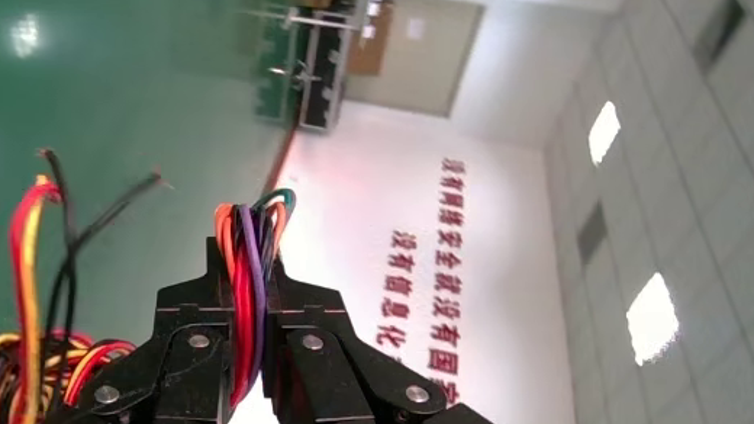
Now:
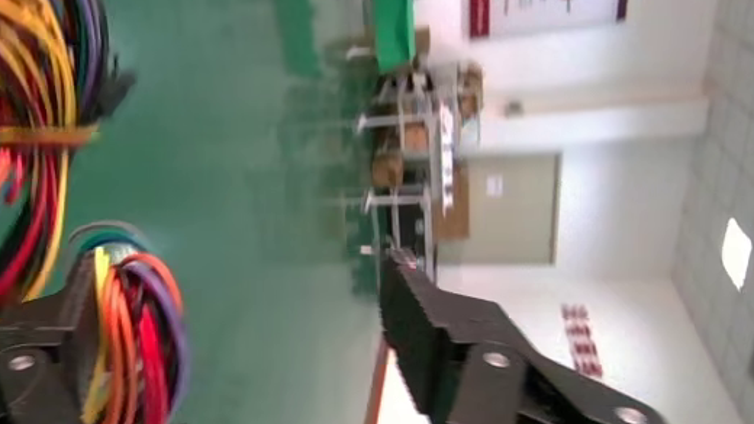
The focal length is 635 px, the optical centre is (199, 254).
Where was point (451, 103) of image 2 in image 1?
out of view
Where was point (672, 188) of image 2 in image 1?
[571, 62]
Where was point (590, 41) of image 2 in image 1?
out of view
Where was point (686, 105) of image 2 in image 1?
out of view
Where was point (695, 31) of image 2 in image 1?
out of view
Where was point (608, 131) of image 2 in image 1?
out of view
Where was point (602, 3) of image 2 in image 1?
out of view
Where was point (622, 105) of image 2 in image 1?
out of view
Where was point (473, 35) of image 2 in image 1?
out of view
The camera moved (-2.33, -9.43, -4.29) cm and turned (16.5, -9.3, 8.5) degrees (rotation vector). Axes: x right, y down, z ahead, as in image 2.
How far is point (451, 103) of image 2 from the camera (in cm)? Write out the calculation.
In image 1: out of view, so can't triangulate
Depth ≈ 499.8 cm
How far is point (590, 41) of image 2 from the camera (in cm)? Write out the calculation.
In image 1: out of view, so can't triangulate
Depth ≈ 515.4 cm
